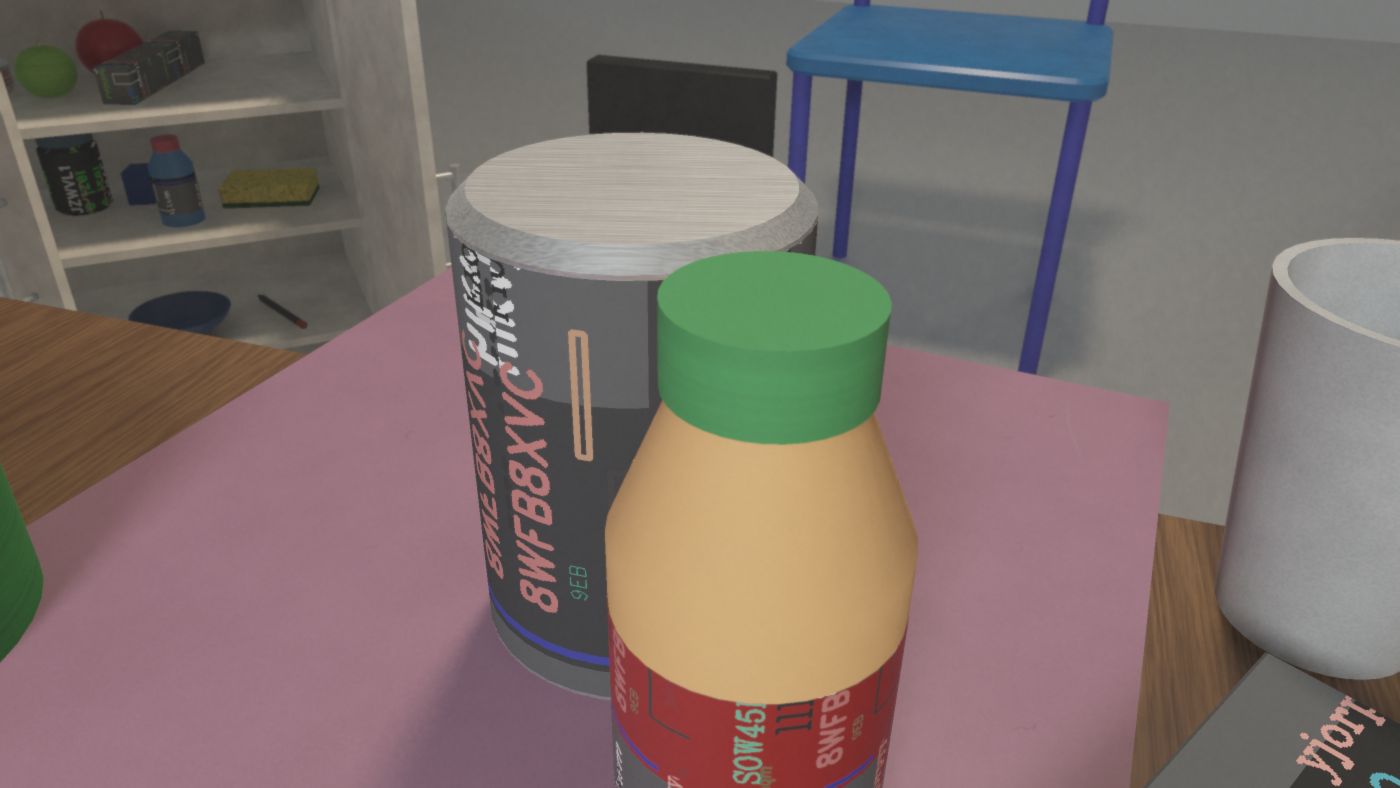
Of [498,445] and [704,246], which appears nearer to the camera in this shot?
[704,246]

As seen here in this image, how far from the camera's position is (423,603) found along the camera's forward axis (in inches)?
10.28

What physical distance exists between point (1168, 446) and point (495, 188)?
142.6cm

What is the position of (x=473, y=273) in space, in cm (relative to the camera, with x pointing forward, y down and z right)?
(19.1, -2.2, -4.2)

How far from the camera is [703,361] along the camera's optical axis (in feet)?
0.41

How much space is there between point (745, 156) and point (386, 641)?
14.2 cm

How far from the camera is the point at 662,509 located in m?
0.14

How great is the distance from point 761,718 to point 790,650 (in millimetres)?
13

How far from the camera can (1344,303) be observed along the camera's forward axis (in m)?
0.25

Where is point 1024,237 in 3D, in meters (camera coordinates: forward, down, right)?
(2.107, -0.317, 0.656)

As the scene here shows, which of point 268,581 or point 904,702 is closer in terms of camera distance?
point 904,702

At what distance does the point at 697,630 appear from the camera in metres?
0.14

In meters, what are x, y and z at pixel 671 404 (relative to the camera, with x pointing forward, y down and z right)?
(0.134, 0.001, -0.004)

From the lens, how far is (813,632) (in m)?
0.13

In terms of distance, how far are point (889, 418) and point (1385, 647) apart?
148 mm

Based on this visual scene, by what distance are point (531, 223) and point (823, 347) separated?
82 mm

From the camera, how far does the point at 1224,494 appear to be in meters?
1.35

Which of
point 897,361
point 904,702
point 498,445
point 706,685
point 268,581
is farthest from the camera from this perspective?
point 897,361

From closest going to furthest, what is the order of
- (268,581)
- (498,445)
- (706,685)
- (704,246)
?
(706,685) < (704,246) < (498,445) < (268,581)

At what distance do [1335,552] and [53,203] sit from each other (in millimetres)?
1444

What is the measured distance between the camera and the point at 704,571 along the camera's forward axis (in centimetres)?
13.4

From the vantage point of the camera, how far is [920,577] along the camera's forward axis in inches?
10.73
